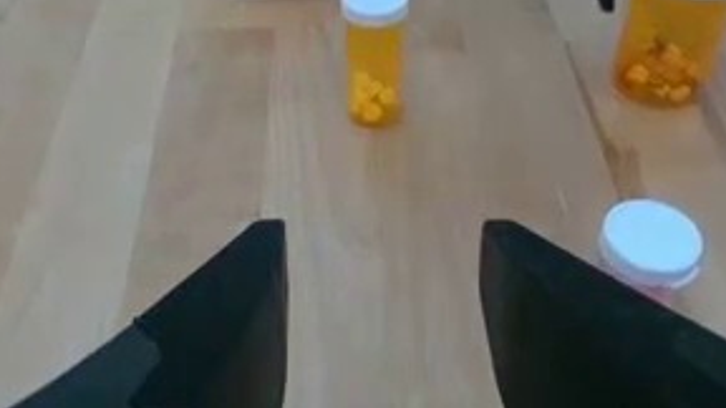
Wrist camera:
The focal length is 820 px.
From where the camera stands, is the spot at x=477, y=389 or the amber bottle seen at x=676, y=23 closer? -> the spot at x=477, y=389
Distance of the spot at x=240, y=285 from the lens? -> 8.6 cm
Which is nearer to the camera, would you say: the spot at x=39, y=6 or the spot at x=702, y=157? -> the spot at x=702, y=157
